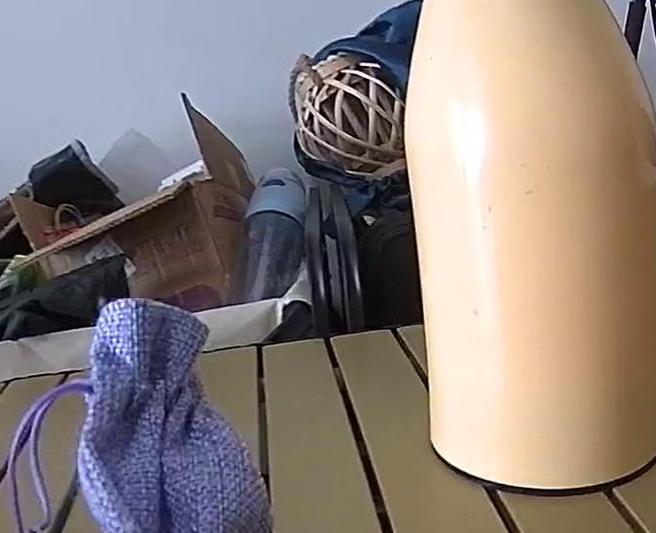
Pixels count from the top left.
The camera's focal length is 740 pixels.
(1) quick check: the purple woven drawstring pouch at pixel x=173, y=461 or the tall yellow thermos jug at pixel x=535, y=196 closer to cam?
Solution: the purple woven drawstring pouch
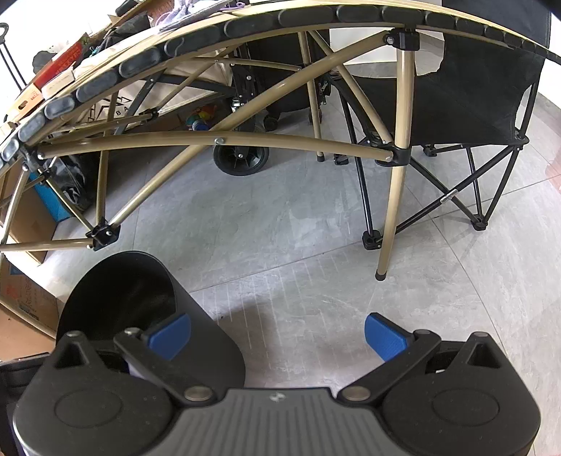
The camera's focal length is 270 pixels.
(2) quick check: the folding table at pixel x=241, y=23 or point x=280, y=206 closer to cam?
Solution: the folding table at pixel x=241, y=23
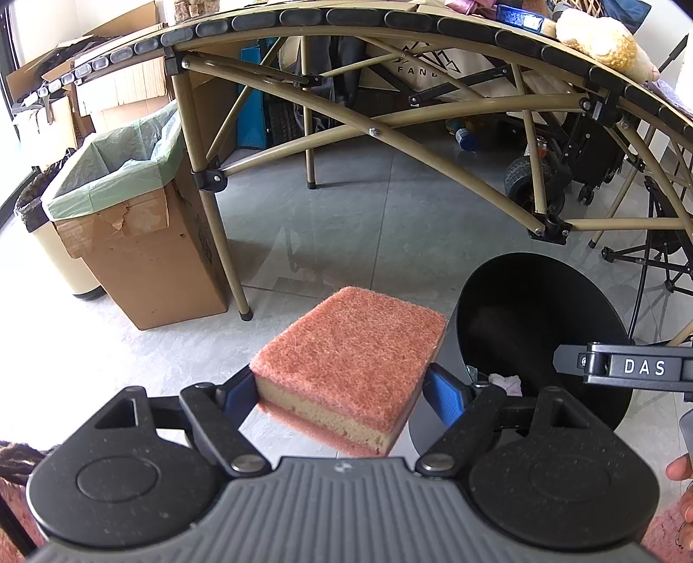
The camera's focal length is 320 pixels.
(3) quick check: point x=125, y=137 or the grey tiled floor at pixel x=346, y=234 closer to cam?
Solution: point x=125, y=137
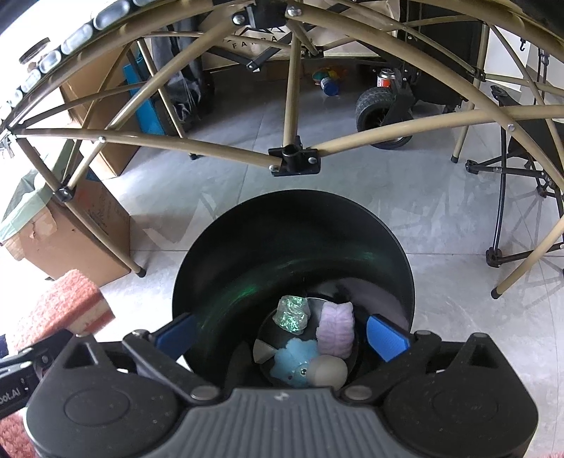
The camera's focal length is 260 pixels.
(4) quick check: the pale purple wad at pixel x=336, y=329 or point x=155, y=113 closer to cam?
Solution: the pale purple wad at pixel x=336, y=329
